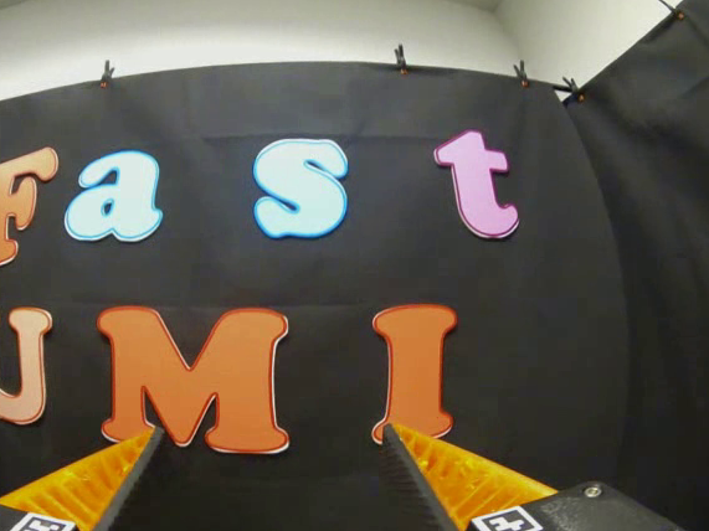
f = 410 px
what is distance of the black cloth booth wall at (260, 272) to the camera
69.6 centimeters
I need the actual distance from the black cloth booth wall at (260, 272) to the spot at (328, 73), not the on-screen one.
58.0 centimeters
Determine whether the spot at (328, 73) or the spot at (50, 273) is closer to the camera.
the spot at (50, 273)
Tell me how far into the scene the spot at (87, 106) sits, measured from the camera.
76.3 centimeters
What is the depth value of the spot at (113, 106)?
77.0 centimeters
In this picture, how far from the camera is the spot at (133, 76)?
80.8 centimeters
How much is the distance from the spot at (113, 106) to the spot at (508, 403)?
112.5 centimeters
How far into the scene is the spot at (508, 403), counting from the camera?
68.6 centimeters
